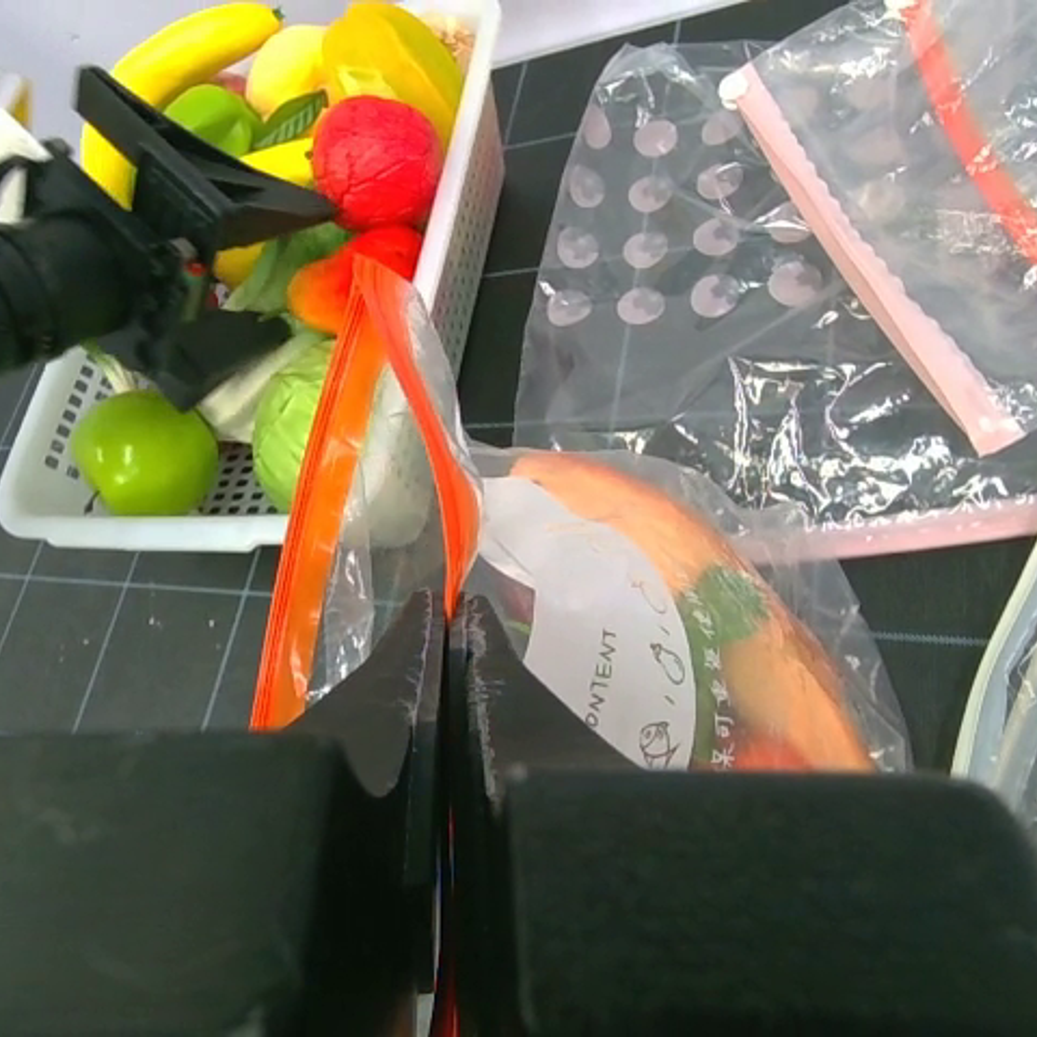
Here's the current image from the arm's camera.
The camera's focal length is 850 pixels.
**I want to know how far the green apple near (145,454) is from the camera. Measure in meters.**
~0.456 meters

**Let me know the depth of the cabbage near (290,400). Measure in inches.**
~15.8 inches

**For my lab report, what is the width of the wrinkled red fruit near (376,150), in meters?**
~0.063 meters

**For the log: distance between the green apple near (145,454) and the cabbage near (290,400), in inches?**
~4.2 inches

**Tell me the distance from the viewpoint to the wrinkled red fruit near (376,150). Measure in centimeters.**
~40.6 centimeters

